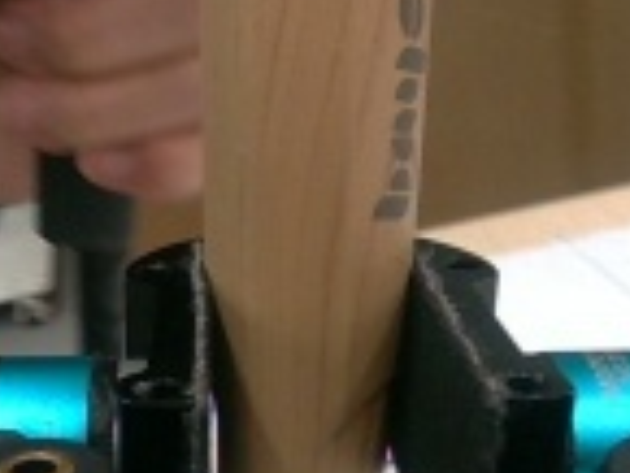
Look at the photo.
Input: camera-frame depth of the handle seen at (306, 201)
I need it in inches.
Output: The handle seen at (306, 201) sits about 3.6 inches away.
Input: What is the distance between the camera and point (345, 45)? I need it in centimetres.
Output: I'd say 8.7 centimetres.
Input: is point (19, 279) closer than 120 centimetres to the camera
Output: No.
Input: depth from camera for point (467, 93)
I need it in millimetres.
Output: Point (467, 93) sits about 1822 millimetres away.
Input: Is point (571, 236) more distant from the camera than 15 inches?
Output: Yes.
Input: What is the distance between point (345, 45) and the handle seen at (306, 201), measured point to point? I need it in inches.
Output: That's roughly 0.6 inches.
